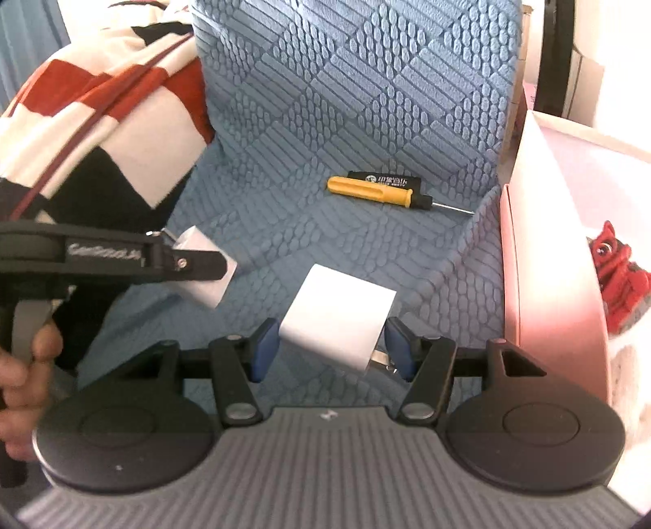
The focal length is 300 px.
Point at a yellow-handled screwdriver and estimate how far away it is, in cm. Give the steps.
Location: (337, 184)
Edge pixels: (327, 182), (467, 210)
Size in the image = √((467 - 327)² + (210 - 182)²) = 143 px
Real size ≈ 16.3 cm
Distance = focal length × real size / size in the image = 300 × 16.3 / 143 = 34.2 cm
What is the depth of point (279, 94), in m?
0.319
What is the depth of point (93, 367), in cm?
24.6
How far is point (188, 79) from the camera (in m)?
0.327
